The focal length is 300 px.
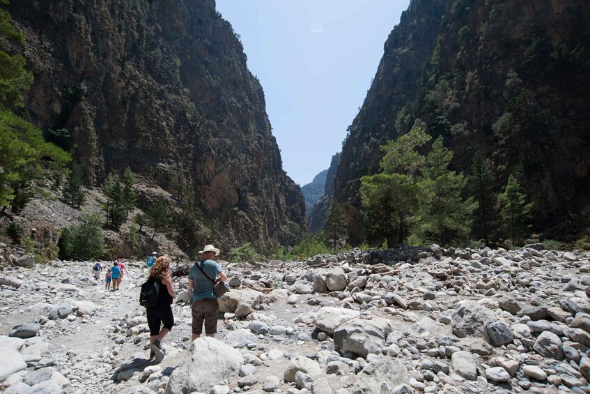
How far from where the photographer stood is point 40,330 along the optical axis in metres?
6.64

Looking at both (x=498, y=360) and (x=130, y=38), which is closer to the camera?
(x=498, y=360)

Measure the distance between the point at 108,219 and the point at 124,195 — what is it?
17.7 ft

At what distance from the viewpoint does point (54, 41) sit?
50906mm

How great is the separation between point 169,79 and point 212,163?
24109 millimetres

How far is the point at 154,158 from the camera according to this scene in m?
63.6

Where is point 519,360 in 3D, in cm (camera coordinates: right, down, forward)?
(314, 229, 425)

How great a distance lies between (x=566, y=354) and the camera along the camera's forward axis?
14.0 ft

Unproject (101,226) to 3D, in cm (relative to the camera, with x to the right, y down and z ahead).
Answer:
(-2432, 376, 3819)

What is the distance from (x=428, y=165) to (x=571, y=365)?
2923 centimetres

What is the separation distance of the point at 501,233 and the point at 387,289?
3126 centimetres

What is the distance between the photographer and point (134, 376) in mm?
4457

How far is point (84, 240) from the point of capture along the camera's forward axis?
26344 millimetres

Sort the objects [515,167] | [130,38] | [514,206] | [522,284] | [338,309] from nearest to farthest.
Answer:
[338,309] < [522,284] < [514,206] < [515,167] < [130,38]

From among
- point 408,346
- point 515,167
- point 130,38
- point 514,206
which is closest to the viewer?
point 408,346

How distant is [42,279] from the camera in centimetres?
1272

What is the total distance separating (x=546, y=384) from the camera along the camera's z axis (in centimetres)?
383

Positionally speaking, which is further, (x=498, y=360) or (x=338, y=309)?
(x=338, y=309)

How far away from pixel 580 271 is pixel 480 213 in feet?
99.9

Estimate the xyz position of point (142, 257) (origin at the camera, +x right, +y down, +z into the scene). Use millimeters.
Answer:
(-21809, 8664, 43469)

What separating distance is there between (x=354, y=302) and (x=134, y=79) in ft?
239

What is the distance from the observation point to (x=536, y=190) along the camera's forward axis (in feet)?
118

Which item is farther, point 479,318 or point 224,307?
point 224,307
